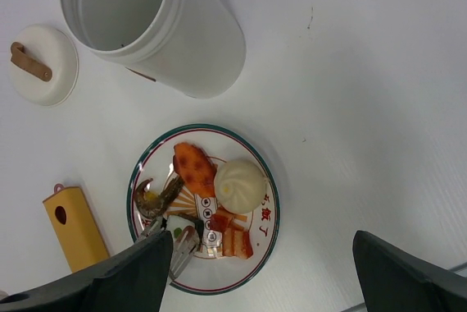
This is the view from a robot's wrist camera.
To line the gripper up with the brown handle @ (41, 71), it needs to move 29.6 centimetres left.
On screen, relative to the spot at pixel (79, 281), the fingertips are higher.
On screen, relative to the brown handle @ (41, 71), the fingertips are lower.
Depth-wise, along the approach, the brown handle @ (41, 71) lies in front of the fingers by 32.1 centimetres.
